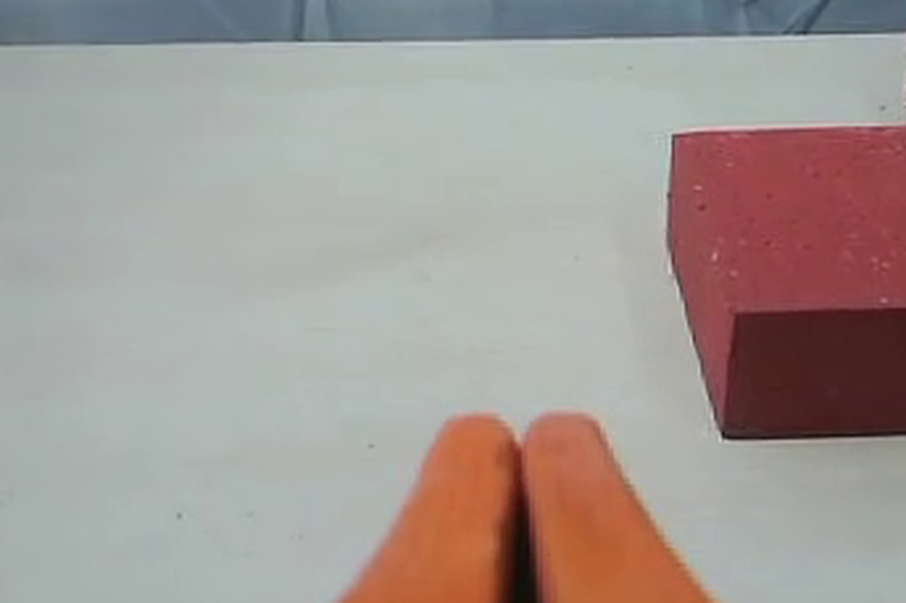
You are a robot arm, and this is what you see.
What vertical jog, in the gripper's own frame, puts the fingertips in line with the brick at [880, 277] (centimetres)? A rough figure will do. down 10 cm
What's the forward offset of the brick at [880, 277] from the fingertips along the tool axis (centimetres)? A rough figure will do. 26 cm
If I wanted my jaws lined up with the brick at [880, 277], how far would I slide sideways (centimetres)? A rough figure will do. right 11 cm
